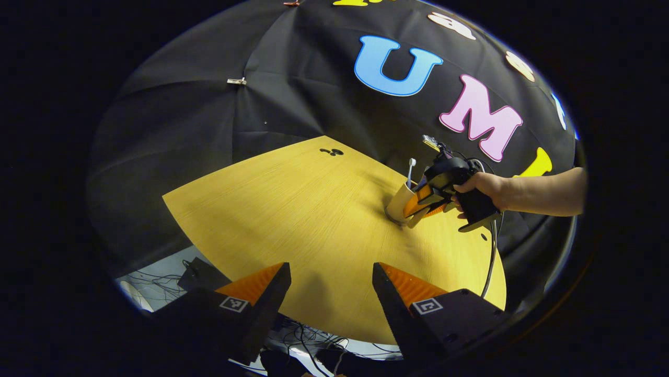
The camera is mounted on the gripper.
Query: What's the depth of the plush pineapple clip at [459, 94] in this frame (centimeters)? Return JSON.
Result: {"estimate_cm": null}
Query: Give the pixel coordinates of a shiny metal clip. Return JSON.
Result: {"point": [236, 81]}
